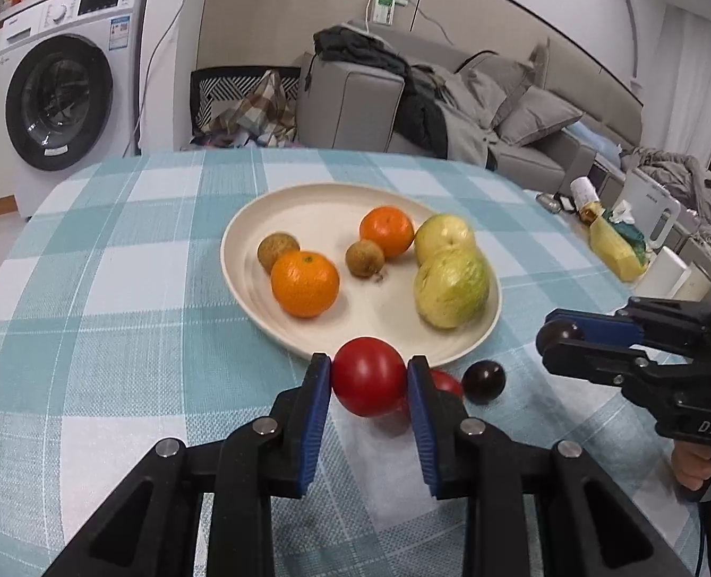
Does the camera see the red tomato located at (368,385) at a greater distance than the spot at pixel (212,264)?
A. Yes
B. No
B
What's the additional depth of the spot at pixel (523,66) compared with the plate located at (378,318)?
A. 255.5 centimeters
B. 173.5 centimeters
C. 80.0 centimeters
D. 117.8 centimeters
C
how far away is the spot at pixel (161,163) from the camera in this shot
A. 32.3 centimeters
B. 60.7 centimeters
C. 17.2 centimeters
A
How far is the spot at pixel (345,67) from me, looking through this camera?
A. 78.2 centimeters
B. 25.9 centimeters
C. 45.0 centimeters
A
